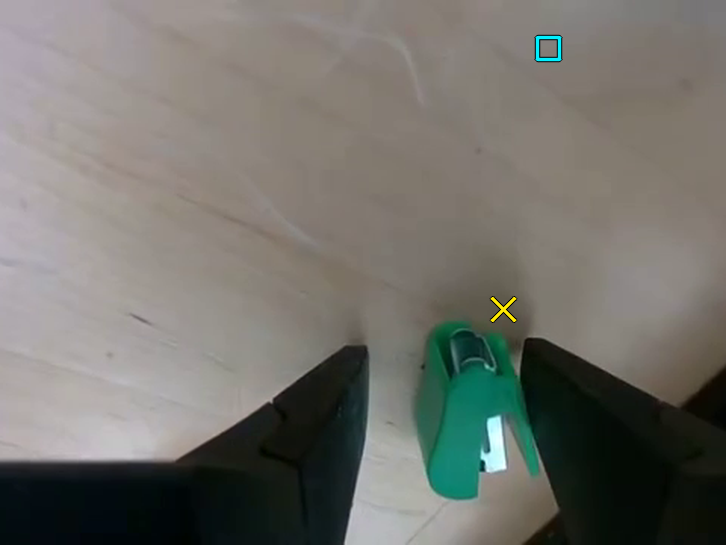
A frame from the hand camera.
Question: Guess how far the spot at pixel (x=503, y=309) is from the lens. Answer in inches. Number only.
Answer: 3.6

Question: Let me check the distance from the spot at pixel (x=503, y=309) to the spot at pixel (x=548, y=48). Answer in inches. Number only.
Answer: 1.8

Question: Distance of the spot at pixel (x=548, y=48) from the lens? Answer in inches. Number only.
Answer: 2.7

